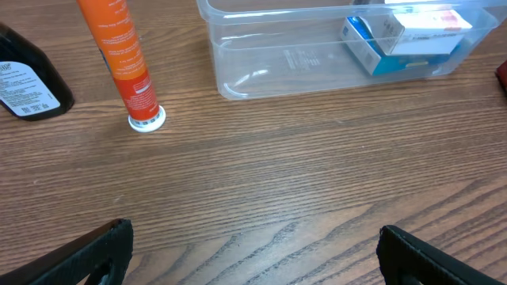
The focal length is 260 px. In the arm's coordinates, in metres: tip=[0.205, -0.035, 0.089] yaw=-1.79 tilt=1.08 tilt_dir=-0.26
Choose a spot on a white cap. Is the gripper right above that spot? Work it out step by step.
White cap: at (148, 126)
Going straight down, the gripper lands at: (243, 276)
Error right in the image ≈ -0.091 m
Error up in the image ≈ 0.122 m
Image right, in the arm's axes = (cos(yaw), sin(yaw)) = (cos(-1.79), sin(-1.79)) = (-0.217, -0.976)
Image up, in the arm's axes = (-sin(yaw), cos(yaw)) = (0.976, -0.217)
Move = error right · image right + error up · image up = -0.091 · (-0.217, -0.976) + 0.122 · (0.976, -0.217) = (0.139, 0.062) m
New position = tip + move = (0.205, -0.035) + (0.139, 0.062) = (0.344, 0.027) m
Distance to move = √(0.139² + 0.062²) = 0.152 m
Lined up (within 0.02 m)? 0.152 ≥ 0.02, so no
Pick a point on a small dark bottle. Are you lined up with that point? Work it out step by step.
Small dark bottle: at (36, 94)
Going straight down, the gripper lands at: (243, 276)
Error right in the image ≈ -0.186 m
Error up in the image ≈ 0.136 m
Image right, in the arm's axes = (cos(yaw), sin(yaw)) = (cos(-1.79), sin(-1.79)) = (-0.217, -0.976)
Image up, in the arm's axes = (-sin(yaw), cos(yaw)) = (0.976, -0.217)
Move = error right · image right + error up · image up = -0.186 · (-0.217, -0.976) + 0.136 · (0.976, -0.217) = (0.173, 0.152) m
New position = tip + move = (0.205, -0.035) + (0.173, 0.152) = (0.378, 0.117) m
Distance to move = √(0.173² + 0.152²) = 0.230 m
Lined up (within 0.02 m)? 0.230 ≥ 0.02, so no
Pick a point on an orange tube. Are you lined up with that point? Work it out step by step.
Orange tube: at (106, 13)
Going straight down, the gripper lands at: (243, 276)
Error right in the image ≈ -0.090 m
Error up in the image ≈ 0.127 m
Image right, in the arm's axes = (cos(yaw), sin(yaw)) = (cos(-1.79), sin(-1.79)) = (-0.217, -0.976)
Image up, in the arm's axes = (-sin(yaw), cos(yaw)) = (0.976, -0.217)
Move = error right · image right + error up · image up = -0.090 · (-0.217, -0.976) + 0.127 · (0.976, -0.217) = (0.143, 0.060) m
New position = tip + move = (0.205, -0.035) + (0.143, 0.060) = (0.348, 0.025) m
Distance to move = √(0.143² + 0.060²) = 0.155 m
Lined up (within 0.02 m)? 0.155 ≥ 0.02, so no
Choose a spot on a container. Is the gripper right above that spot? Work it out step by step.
Container: at (282, 55)
Going straight down, the gripper lands at: (243, 276)
Error right in the image ≈ 0.029 m
Error up in the image ≈ 0.169 m
Image right, in the arm's axes = (cos(yaw), sin(yaw)) = (cos(-1.79), sin(-1.79)) = (-0.217, -0.976)
Image up, in the arm's axes = (-sin(yaw), cos(yaw)) = (0.976, -0.217)
Move = error right · image right + error up · image up = 0.029 · (-0.217, -0.976) + 0.169 · (0.976, -0.217) = (0.159, -0.065) m
New position = tip + move = (0.205, -0.035) + (0.159, -0.065) = (0.364, -0.100) m
Distance to move = √(0.159² + (-0.065)²) = 0.172 m
Lined up (within 0.02 m)? 0.172 ≥ 0.02, so no
